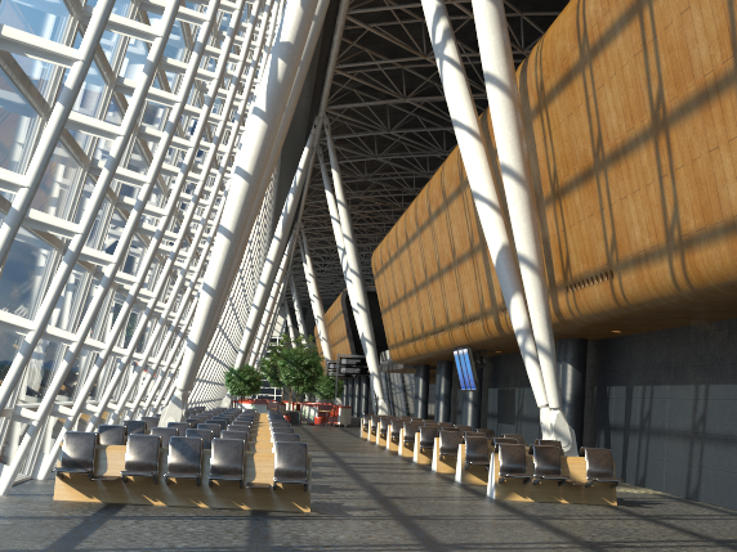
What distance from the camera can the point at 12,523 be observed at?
11.4 metres

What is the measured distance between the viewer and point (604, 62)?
1749 cm

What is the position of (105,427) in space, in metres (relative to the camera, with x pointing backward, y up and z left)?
(-17.12, -2.33, 4.06)

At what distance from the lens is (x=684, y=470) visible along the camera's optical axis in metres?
20.2

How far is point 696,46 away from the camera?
46.9 feet

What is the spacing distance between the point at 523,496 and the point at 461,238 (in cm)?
1341

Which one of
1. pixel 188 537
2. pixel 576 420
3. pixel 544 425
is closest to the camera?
pixel 188 537

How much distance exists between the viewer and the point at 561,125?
66.0 feet

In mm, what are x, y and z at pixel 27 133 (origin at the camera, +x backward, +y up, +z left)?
(-11538, 1464, 3484)

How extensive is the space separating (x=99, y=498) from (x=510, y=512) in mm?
5611

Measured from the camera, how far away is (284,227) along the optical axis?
53.7 m

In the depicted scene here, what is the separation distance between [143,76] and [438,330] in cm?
2548

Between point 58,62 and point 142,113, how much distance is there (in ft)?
27.0

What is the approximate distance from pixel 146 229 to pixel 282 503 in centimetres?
745

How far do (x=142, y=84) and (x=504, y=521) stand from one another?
275 inches

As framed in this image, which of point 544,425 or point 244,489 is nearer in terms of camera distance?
point 244,489

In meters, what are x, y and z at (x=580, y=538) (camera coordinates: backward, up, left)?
(-12.99, -3.00, -2.41)

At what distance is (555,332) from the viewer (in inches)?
959

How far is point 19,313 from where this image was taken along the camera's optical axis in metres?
13.4

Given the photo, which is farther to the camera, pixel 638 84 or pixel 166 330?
pixel 166 330

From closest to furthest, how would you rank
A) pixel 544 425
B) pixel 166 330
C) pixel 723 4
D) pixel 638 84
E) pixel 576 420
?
pixel 723 4, pixel 638 84, pixel 544 425, pixel 576 420, pixel 166 330

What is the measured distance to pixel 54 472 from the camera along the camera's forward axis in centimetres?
1804

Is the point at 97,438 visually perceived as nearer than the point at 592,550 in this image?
No
